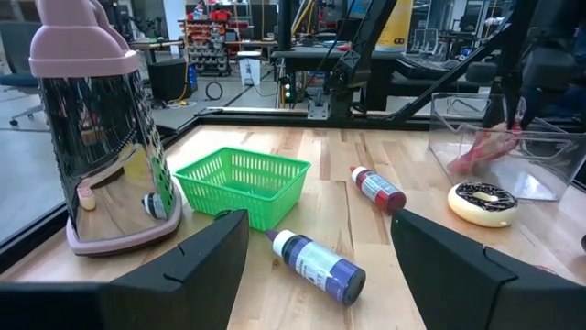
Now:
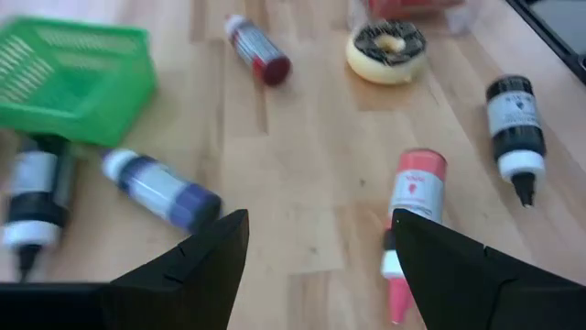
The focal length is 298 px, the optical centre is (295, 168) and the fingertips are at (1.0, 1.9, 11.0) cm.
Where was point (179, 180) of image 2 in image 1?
[333, 255]
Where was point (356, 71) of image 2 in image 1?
[458, 212]
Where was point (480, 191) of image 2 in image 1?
out of view
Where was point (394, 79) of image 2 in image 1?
[492, 221]
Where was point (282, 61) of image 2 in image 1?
[401, 196]
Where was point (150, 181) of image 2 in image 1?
[311, 252]
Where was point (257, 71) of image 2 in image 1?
[380, 200]
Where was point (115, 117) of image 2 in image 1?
[277, 212]
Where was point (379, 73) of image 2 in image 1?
[480, 214]
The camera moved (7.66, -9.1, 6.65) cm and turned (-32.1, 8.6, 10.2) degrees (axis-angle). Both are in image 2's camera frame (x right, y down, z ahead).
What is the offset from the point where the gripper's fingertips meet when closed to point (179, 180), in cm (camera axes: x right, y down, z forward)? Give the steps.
Match in image 1: (333, 255)
Lens distortion: small
Without the rotation = (333, 255) rotated by (32.1, -8.6, -10.2) degrees = (287, 80)
Parallax in x = 287 - 179 = 108 px
Pixels from centre = 287 - 295 = -8 px
Depth = (focal length · move right - pixels from centre · move ahead) / parallax = (298 · 7.66 - (-8) · 6.65) / 108 = (2282.68 - (-53.2)) / 108 = 2335.88 / 108 = 21.6 cm
Right of the camera = (x - centre x) · depth / focal length = (179 - 295) · 21.6 / 298 = -8.4 cm
Down from the camera = (y - centre y) · depth / focal length = (180 - 168) · 21.6 / 298 = 0.9 cm
Offset = (right, down, depth) - fingertips = (-8.4, 0.9, 21.6) - (1.0, 1.9, 11.0) = (-9.4, -1.0, 10.6) cm
Between the fingers? no
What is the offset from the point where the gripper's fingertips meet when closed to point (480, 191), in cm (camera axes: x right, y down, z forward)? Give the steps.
Match in image 1: out of view, so can't triangulate
Depth by eye ≈ 23.4 cm
Right of the camera ≈ 14.7 cm
Down from the camera ≈ 1.8 cm
Offset = (right, down, depth) - fingertips = (14.7, 1.8, 23.4) - (1.0, 1.9, 11.0) = (13.7, -0.1, 12.4) cm
Between the fingers? no
